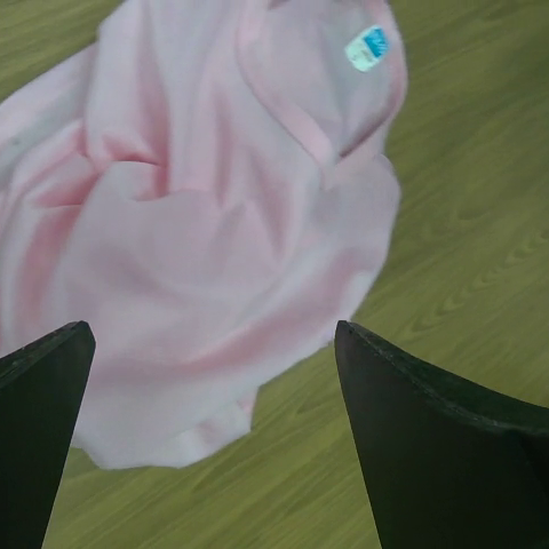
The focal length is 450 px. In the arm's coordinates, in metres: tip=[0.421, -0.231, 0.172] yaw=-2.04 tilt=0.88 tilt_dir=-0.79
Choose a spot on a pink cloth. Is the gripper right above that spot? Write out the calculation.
Pink cloth: pixel (185, 191)
Spot straight below the gripper: (161, 303)
Gap right in the picture ≈ 0.018 m
Gap up in the picture ≈ 0.060 m
Picture right, in the arm's axes = (cos(yaw), sin(yaw)) = (cos(-2.04), sin(-2.04)) = (-0.452, -0.892)
Picture up, in the arm's axes = (-sin(yaw), cos(yaw)) = (0.892, -0.452)
Move = gap right × picture right + gap up × picture up = 0.018 × (-0.452, -0.892) + 0.060 × (0.892, -0.452) = (0.045, -0.043) m
New position = tip + move = (0.421, -0.231) + (0.045, -0.043) = (0.466, -0.274) m
Distance to move = √(0.045² + (-0.043)²) = 0.062 m
Lined up (within 0.02 m)? 0.062 ≥ 0.02, so no
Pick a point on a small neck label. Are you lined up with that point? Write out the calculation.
Small neck label: pixel (366, 50)
Spot straight below the gripper: (161, 303)
Gap right in the picture ≈ 0.169 m
Gap up in the picture ≈ 0.174 m
Picture right, in the arm's axes = (cos(yaw), sin(yaw)) = (cos(-2.04), sin(-2.04)) = (-0.452, -0.892)
Picture up, in the arm's axes = (-sin(yaw), cos(yaw)) = (0.892, -0.452)
Move = gap right × picture right + gap up × picture up = 0.169 × (-0.452, -0.892) + 0.174 × (0.892, -0.452) = (0.079, -0.229) m
New position = tip + move = (0.421, -0.231) + (0.079, -0.229) = (0.500, -0.460) m
Distance to move = √(0.079² + (-0.229)²) = 0.242 m
Lined up (within 0.02 m)? 0.242 ≥ 0.02, so no
